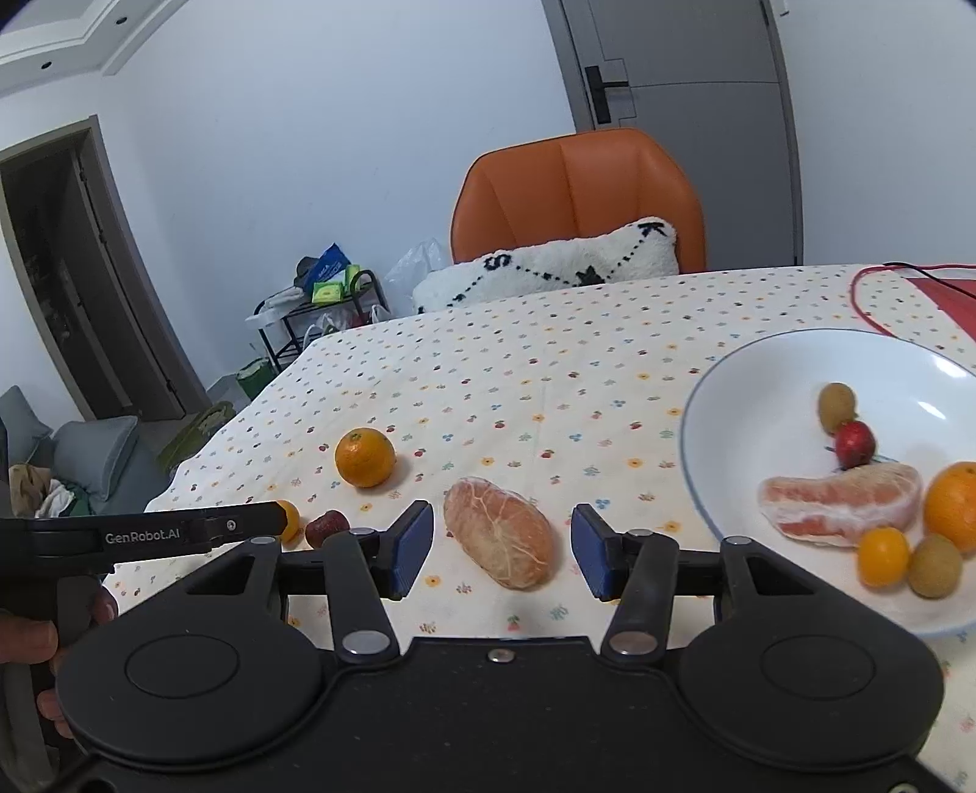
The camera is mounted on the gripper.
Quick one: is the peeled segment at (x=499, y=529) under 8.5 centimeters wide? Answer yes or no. Yes
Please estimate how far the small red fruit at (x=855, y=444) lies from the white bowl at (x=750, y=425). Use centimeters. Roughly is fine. 6 centimeters
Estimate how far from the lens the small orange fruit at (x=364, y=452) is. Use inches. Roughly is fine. 11 inches
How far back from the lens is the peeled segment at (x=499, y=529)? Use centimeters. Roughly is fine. 21 centimeters
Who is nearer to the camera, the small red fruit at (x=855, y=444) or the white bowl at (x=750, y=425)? The small red fruit
